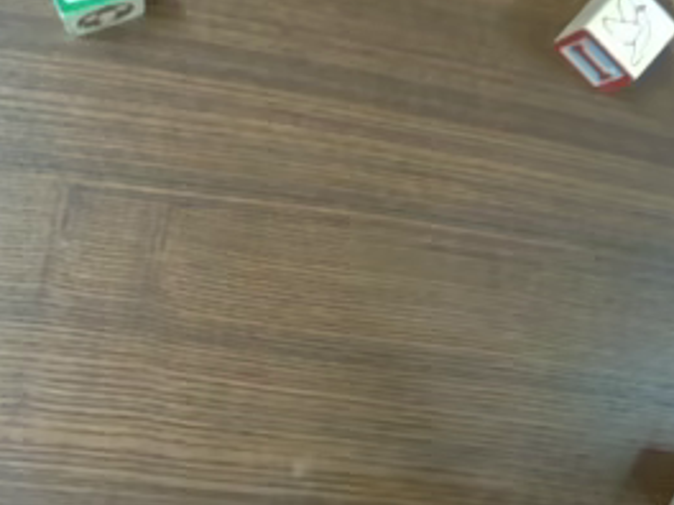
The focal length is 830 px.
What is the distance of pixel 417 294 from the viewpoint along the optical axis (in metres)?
0.33

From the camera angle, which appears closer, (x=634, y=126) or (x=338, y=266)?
(x=338, y=266)

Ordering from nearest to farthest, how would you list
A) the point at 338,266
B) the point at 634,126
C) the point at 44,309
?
the point at 44,309, the point at 338,266, the point at 634,126

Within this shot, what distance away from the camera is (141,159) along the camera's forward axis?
308 millimetres

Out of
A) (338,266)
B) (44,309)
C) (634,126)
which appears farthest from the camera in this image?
(634,126)

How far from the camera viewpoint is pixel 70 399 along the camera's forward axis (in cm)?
30.4

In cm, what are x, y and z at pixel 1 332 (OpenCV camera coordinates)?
(-11.9, 2.8, 29.9)

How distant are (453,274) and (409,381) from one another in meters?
0.04

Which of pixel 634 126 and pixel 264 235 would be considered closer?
pixel 264 235

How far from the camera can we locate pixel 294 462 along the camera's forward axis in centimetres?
32.0

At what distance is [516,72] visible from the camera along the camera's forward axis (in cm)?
33.8

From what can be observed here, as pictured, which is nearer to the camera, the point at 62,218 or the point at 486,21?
the point at 62,218

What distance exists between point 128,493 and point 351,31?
0.19m

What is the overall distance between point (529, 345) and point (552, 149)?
0.08 meters

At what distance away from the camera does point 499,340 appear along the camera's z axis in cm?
33.7

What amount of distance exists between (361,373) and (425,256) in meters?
0.05

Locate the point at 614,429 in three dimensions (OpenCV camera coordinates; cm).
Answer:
(11.5, 7.3, 34.7)

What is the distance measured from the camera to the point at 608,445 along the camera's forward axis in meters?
0.35

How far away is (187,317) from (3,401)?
0.07m

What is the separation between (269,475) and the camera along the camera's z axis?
0.32m

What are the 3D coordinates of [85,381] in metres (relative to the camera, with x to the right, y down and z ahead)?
(-0.090, 0.046, 0.305)

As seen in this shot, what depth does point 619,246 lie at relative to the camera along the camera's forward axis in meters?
0.35

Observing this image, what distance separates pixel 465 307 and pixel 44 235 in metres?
0.16
